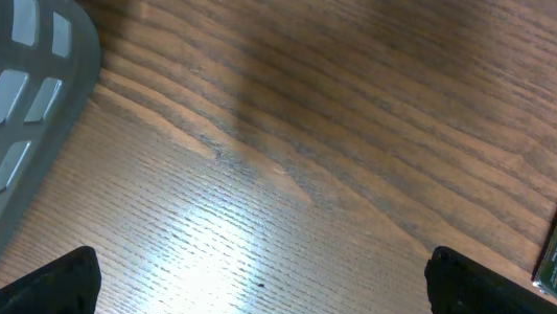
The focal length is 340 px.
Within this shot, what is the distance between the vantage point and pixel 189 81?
7.64 inches

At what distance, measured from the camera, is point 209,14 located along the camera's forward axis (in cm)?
19.0

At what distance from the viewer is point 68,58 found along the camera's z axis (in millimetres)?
152

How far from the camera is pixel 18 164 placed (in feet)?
0.519

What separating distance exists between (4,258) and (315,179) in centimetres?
20.3

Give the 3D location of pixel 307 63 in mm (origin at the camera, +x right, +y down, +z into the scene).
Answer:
(16, -53, 190)

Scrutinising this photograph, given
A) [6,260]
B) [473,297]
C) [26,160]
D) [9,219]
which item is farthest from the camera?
[6,260]

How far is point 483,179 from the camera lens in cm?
19.0

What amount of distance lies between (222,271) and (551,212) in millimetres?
185

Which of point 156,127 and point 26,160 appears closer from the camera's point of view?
point 26,160

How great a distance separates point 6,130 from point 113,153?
0.223ft

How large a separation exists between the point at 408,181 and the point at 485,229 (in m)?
0.049

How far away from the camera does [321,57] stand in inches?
7.46

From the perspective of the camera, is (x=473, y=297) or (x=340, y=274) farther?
(x=340, y=274)

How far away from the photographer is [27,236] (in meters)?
0.207

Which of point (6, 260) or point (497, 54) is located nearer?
point (497, 54)

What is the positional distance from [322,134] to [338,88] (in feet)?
0.089

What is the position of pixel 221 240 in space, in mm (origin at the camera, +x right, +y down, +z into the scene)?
(-34, 49, 200)

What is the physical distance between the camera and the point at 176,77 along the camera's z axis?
194 millimetres

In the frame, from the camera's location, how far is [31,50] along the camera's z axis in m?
0.126

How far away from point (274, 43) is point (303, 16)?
2.2 centimetres

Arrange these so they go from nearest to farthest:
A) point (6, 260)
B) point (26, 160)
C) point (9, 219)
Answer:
1. point (26, 160)
2. point (9, 219)
3. point (6, 260)

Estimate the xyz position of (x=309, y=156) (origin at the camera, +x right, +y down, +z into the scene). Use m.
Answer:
(0.017, 0.000, 0.194)
